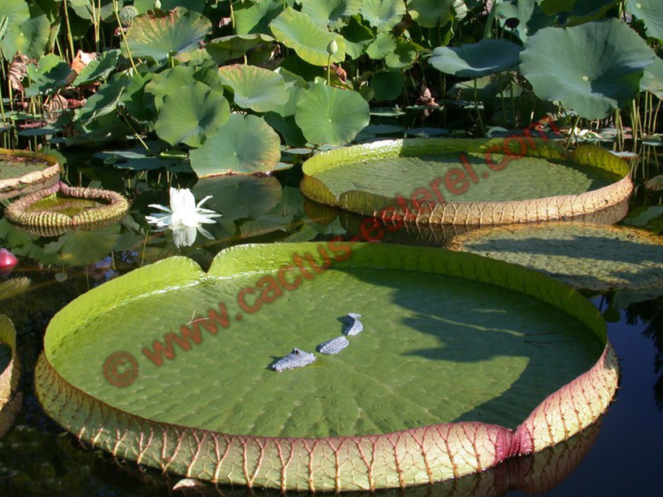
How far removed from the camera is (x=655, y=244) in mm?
4108

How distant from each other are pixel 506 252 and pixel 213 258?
1340 millimetres

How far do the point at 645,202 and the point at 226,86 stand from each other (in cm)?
286

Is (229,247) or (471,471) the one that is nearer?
(471,471)

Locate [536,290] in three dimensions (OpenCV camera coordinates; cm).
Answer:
(77, 16, 328)

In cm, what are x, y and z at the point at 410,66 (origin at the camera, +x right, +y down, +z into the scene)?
(75, -173, 833)

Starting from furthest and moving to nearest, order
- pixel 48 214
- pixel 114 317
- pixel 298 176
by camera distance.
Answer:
pixel 298 176, pixel 48 214, pixel 114 317

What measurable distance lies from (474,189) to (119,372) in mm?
2923

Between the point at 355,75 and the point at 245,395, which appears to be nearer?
the point at 245,395

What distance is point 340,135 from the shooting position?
6014 millimetres

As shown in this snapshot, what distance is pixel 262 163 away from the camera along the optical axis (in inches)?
226

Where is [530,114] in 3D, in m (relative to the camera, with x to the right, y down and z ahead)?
(1.70, -1.15, 7.47)

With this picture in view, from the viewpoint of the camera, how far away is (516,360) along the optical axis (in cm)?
282

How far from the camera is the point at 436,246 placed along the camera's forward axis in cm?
437

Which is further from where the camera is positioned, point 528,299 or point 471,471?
point 528,299

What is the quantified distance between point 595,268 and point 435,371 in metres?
1.38

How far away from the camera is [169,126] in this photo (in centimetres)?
574

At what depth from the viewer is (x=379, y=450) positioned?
228 centimetres

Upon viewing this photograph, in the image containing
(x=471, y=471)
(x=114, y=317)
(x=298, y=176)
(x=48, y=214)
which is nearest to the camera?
(x=471, y=471)

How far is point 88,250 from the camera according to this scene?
4.47 meters

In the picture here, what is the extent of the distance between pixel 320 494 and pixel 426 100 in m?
6.99

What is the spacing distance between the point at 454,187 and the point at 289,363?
278 cm

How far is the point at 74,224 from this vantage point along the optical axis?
16.1 ft
